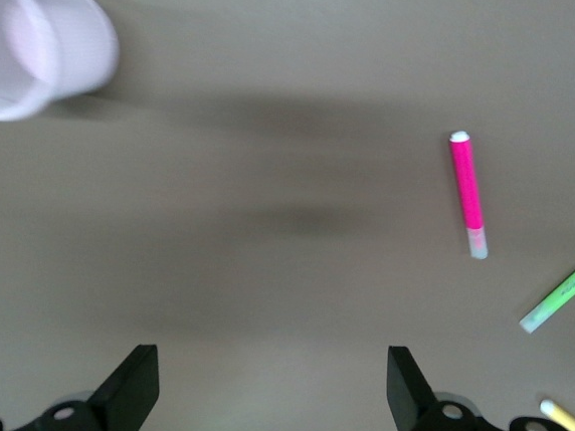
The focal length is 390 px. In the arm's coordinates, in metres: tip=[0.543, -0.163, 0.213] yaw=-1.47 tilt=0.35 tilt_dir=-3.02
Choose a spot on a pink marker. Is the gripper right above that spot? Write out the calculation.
Pink marker: pixel (459, 140)
Going straight down, the gripper lands at: (284, 174)
Error right in the picture ≈ 0.155 m
Error up in the picture ≈ 0.032 m
Picture right, in the arm's axes = (cos(yaw), sin(yaw)) = (cos(-1.47), sin(-1.47)) = (0.101, -0.995)
Picture up, in the arm's axes = (-sin(yaw), cos(yaw)) = (0.995, 0.101)
Move = error right × picture right + error up × picture up = 0.155 × (0.101, -0.995) + 0.032 × (0.995, 0.101) = (0.047, -0.151) m
Target = tip + move = (0.543, -0.163) + (0.047, -0.151) = (0.590, -0.314) m
Length of the move = √(0.047² + (-0.151)²) = 0.158 m
Lined up (within 0.02 m)? 0.158 ≥ 0.02, so no
